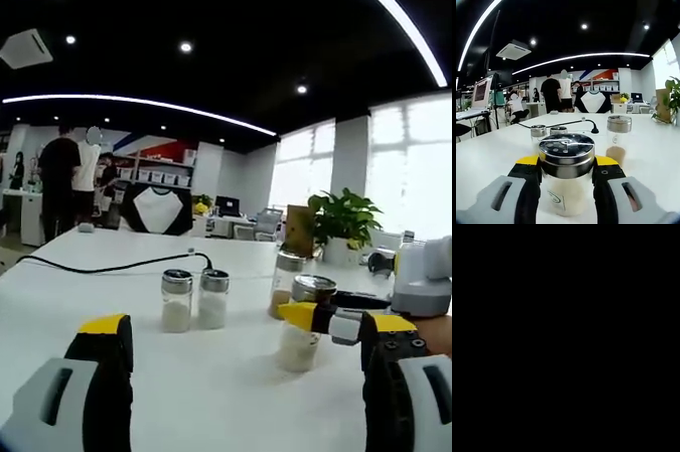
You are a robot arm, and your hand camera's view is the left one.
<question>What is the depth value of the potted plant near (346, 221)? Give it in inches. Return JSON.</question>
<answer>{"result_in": 31.4}</answer>
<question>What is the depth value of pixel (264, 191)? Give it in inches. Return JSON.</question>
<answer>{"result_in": 176.3}</answer>
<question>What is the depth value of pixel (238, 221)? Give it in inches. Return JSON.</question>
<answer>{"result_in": 120.6}</answer>
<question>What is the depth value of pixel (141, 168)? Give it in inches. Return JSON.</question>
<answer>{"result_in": 177.6}</answer>
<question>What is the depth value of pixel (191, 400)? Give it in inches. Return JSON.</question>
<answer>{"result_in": 6.1}</answer>
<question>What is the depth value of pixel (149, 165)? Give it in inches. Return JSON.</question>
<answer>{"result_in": 180.8}</answer>
